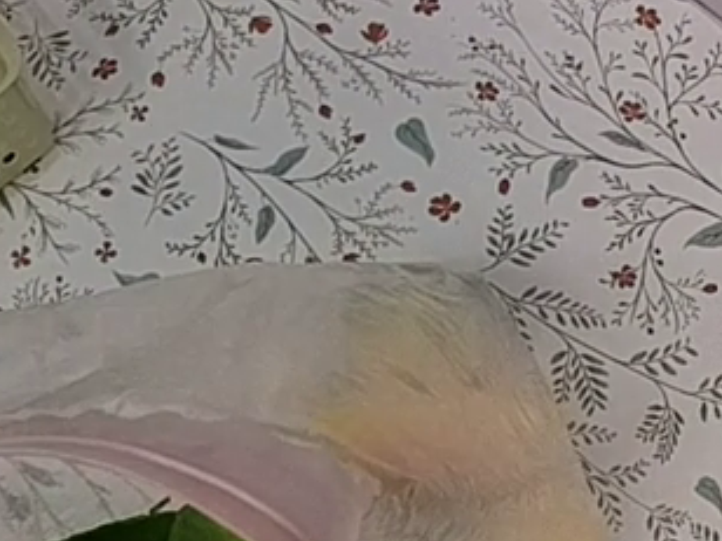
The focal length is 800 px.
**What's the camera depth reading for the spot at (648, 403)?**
16 inches.

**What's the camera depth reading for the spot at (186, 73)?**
19 inches.

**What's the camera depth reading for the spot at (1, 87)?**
15 inches.

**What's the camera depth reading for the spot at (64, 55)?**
19 inches.

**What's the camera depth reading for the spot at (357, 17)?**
19 inches.

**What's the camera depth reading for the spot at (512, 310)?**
17 inches.

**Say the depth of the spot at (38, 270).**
17 inches.

